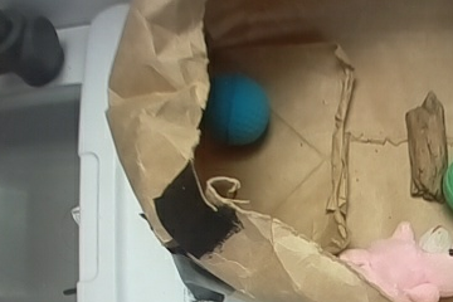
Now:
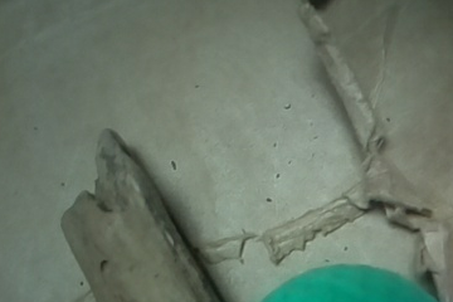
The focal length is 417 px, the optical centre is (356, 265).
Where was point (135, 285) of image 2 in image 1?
[430, 136]
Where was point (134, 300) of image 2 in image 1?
[428, 140]
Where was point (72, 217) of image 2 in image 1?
[414, 111]
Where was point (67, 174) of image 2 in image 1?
[410, 98]
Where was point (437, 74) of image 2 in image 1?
out of view
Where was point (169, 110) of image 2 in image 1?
[447, 91]
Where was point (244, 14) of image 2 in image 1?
out of view
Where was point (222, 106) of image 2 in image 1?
out of view
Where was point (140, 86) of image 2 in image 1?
[441, 80]
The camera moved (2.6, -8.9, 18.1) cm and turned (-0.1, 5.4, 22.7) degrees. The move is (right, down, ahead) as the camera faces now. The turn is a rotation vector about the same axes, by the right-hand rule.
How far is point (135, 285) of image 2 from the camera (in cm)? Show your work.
In image 1: (430, 136)
Lens distortion: too large to triangulate
Estimated depth ≈ 7.1 cm
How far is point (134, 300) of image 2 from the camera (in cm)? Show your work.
In image 1: (428, 140)
Lens distortion: too large to triangulate
Estimated depth ≈ 7.1 cm
